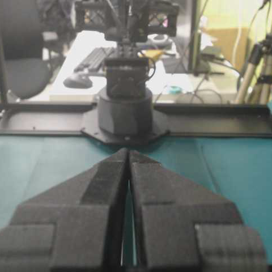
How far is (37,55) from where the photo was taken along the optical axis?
189.2 centimetres

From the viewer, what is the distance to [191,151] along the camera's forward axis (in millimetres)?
749

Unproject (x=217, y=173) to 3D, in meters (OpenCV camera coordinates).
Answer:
(0.150, 0.069, 0.682)

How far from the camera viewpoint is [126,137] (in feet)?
2.49

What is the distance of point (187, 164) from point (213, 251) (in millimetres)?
638

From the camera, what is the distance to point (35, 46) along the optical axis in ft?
6.13

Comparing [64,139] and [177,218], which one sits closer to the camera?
[177,218]

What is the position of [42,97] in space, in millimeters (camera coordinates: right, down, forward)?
(-412, -171, 1612)

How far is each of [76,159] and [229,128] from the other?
367 mm

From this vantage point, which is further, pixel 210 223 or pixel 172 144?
pixel 172 144

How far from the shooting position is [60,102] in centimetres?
92.1

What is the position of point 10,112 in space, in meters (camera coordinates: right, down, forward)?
(-0.304, -0.058, 0.885)

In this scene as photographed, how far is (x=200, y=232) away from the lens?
74 millimetres

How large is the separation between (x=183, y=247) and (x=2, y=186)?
0.60 m

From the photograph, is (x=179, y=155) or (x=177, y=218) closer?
(x=177, y=218)

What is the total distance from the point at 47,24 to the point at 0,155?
2.37 m

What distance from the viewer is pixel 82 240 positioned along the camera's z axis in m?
0.07

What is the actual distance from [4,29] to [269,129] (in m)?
1.42

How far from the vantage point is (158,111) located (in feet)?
2.92

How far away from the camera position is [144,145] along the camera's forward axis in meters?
0.76

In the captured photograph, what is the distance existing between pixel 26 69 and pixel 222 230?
71.81 inches

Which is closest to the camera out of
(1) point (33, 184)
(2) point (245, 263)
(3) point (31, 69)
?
(2) point (245, 263)

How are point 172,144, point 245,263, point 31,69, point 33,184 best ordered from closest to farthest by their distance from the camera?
point 245,263 < point 33,184 < point 172,144 < point 31,69
